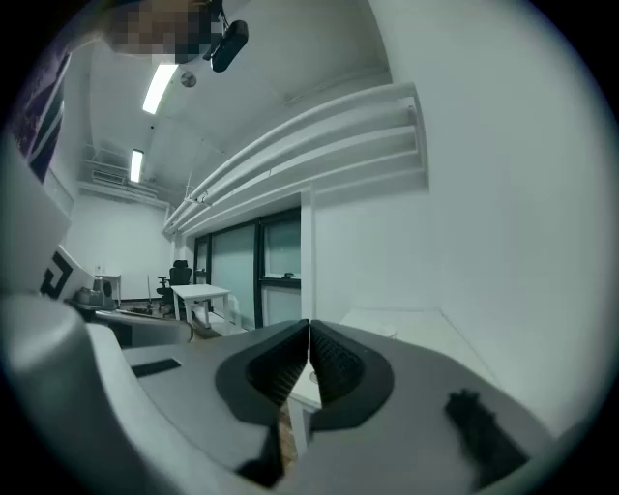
In three-dimensional space, how far apart are the point at (x=210, y=186) and the point at (x=348, y=321)? (in metres)
1.97 m
How far away does the point at (x=348, y=321) sit from the point where this was shot? (in metres)
0.78 m
Is the point at (x=327, y=266) less than 2.6 m away from where the picture was taken?
Yes
Q: distance between the point at (x=318, y=255) and the point at (x=262, y=194)? (in metres)
1.08 m
Please determine how far apart the point at (x=239, y=125) and the point at (x=431, y=284) are. (in metres)
3.07 m
Check: the point at (x=239, y=125) nearer than 0.9 m to camera?
No
